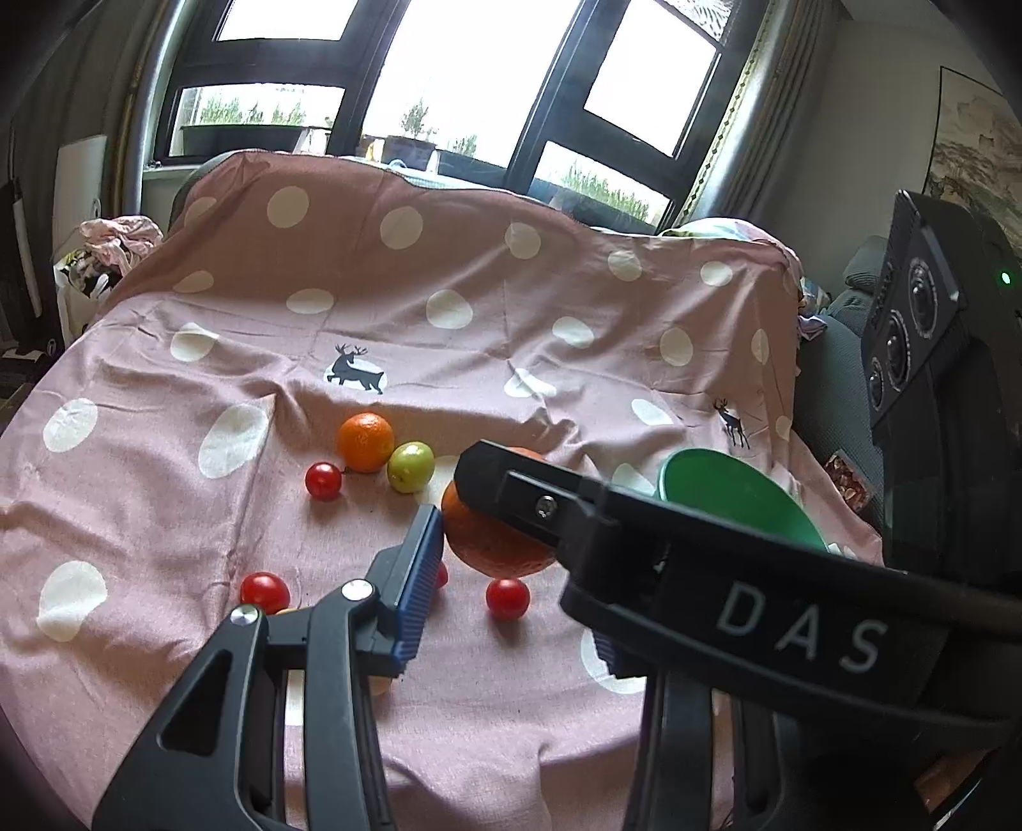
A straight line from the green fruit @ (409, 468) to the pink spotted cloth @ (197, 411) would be 19 cm long.
